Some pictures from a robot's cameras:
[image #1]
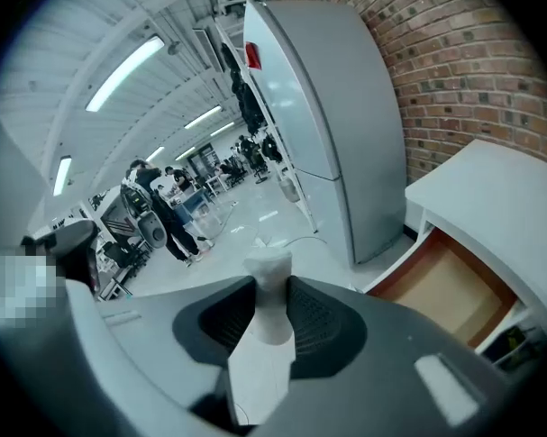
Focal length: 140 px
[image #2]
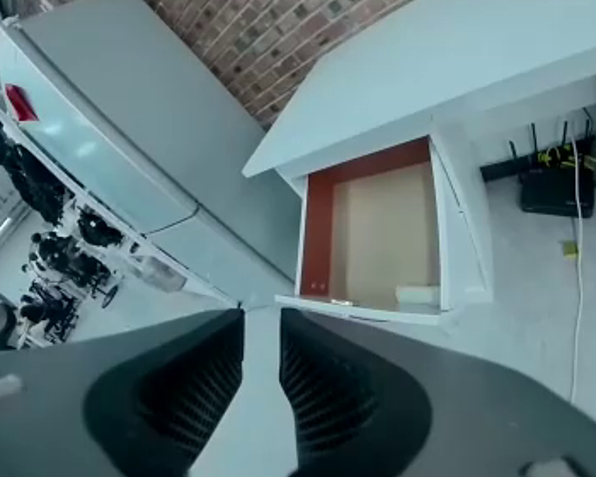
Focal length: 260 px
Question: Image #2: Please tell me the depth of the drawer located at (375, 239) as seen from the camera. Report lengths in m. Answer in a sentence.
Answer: Its depth is about 0.56 m.

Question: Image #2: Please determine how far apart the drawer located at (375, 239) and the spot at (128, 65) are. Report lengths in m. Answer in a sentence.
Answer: I'd say 0.89 m.

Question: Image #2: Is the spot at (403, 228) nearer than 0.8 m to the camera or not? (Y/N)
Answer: Y

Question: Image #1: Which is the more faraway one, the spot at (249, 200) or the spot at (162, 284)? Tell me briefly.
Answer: Farther: the spot at (249, 200)

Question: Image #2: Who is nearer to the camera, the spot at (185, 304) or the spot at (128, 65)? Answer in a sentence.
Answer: The spot at (128, 65) is in front.

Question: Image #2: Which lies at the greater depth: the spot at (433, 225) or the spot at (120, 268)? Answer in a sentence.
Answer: The spot at (120, 268) is deeper.

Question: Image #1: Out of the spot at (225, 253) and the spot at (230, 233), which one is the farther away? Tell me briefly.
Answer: the spot at (230, 233)

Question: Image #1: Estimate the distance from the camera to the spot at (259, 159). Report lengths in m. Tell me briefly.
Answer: Roughly 4.37 m from the viewpoint.

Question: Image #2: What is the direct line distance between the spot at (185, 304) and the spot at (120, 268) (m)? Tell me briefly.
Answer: approx 1.08 m

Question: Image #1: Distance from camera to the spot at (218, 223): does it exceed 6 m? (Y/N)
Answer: N

